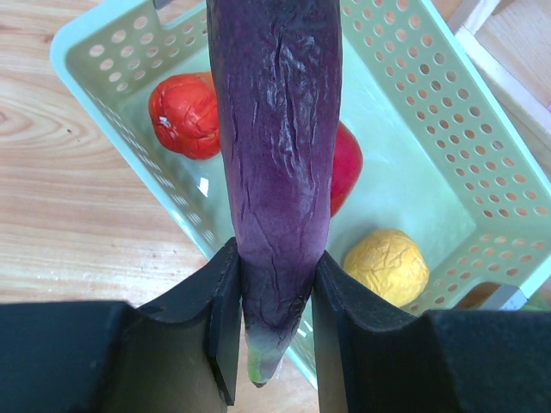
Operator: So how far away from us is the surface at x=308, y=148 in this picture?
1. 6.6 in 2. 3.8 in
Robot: 2
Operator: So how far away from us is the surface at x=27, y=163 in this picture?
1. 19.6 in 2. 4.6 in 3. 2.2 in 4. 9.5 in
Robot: 4
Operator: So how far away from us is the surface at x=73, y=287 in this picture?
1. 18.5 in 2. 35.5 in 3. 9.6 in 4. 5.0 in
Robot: 3
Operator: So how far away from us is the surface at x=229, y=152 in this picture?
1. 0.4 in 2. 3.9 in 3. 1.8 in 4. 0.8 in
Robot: 2
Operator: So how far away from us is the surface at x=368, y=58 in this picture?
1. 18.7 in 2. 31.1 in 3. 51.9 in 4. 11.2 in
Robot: 4
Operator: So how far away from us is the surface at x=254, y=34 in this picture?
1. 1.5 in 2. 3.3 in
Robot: 2
